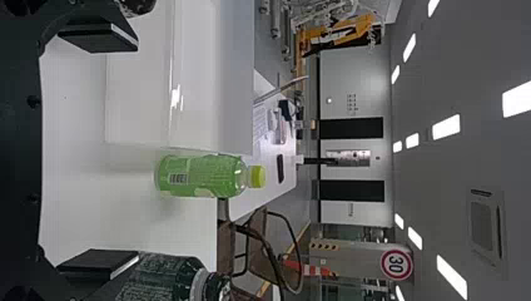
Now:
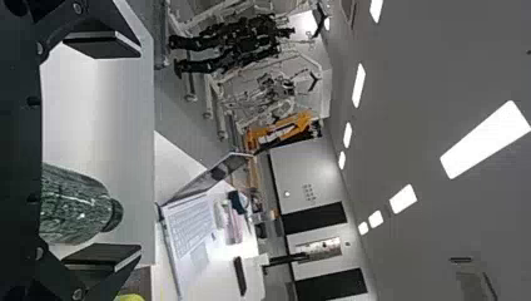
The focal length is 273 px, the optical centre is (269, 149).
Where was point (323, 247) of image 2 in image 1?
[353, 156]
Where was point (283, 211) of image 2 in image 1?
[322, 116]
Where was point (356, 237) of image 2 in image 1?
[387, 153]
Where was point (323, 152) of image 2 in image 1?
[378, 63]
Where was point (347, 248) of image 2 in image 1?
[376, 162]
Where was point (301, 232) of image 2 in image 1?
[335, 139]
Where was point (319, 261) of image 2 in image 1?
[347, 168]
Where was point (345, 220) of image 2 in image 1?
[381, 135]
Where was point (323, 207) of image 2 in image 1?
[363, 119]
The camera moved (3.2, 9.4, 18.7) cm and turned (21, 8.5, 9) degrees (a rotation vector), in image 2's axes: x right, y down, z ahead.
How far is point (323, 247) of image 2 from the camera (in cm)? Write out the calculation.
Same point in image 1: (353, 156)
Lens distortion: small
Without the rotation = (353, 156) rotated by (-21, -8.5, -9) degrees = (323, 248)
Shift in y = 248 - 247 = 1 px, too small to triangulate
Depth ~ 728.7 cm
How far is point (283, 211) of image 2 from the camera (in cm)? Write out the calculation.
Same point in image 1: (322, 116)
Lens distortion: small
Without the rotation = (322, 116) rotated by (-21, -8.5, -9) degrees = (283, 212)
Shift in y = 212 - 211 = 1 px, too small to triangulate
Depth ~ 742.0 cm
